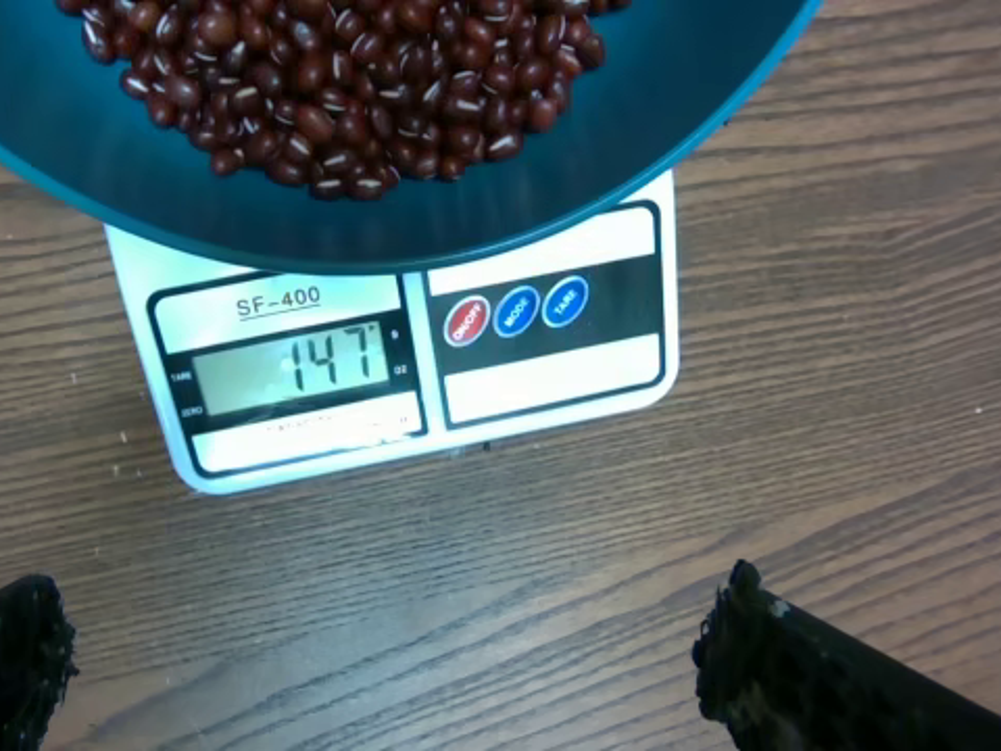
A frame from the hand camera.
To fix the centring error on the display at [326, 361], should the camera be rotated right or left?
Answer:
Left.
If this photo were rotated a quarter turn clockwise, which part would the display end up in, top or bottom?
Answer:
Top.
